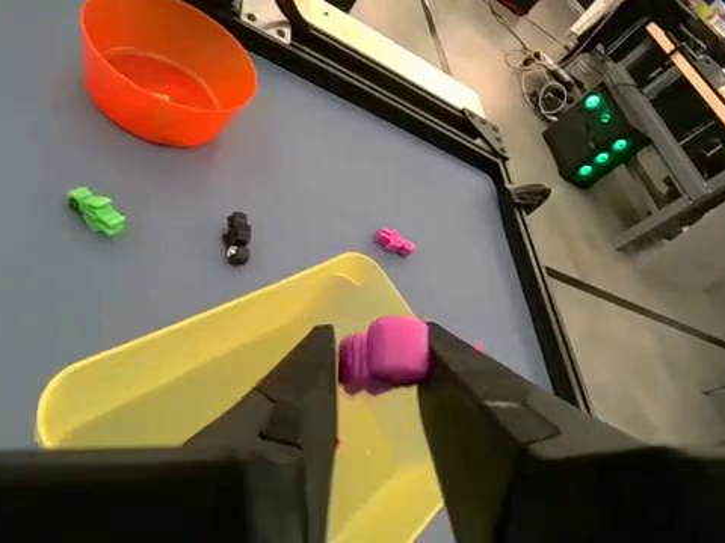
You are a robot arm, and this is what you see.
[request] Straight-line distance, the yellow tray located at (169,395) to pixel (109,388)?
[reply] Approx. 4.1 cm
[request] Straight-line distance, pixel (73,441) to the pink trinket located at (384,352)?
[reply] Approx. 18.2 cm
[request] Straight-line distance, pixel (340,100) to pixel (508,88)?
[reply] Approx. 353.4 cm
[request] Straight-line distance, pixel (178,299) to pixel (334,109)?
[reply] Approx. 28.1 cm
